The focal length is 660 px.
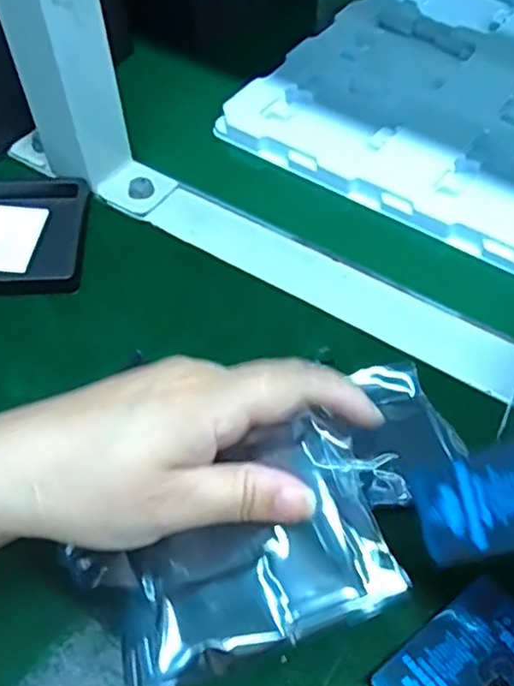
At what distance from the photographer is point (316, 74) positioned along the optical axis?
0.559 meters

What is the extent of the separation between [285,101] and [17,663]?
0.427 m

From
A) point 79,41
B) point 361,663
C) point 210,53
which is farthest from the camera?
point 210,53

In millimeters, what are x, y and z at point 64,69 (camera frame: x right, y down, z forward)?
(-106, -146, 409)

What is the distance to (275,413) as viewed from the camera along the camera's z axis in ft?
0.754

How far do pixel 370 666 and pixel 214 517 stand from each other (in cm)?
11.1

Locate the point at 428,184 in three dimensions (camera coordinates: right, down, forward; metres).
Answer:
(0.116, -0.101, 0.464)

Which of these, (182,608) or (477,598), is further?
(477,598)

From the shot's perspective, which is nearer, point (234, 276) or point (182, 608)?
point (182, 608)

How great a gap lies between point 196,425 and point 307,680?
0.432 feet

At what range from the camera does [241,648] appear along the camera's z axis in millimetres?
214

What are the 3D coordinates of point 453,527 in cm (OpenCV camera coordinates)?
(6.9, 6.5, 22.0)

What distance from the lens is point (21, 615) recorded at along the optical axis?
0.927ft

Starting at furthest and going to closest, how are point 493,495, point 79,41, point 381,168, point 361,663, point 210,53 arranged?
1. point 210,53
2. point 381,168
3. point 79,41
4. point 361,663
5. point 493,495

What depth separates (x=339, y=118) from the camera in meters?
0.525

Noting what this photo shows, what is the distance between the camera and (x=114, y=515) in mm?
209

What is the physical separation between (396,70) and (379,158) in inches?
4.82

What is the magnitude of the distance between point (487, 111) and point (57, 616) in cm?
44.5

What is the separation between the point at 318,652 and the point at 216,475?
10.8 cm

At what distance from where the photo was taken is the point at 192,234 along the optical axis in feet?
1.462

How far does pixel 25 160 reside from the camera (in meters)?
0.497

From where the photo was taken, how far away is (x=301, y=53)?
56.3 cm

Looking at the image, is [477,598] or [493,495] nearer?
[493,495]
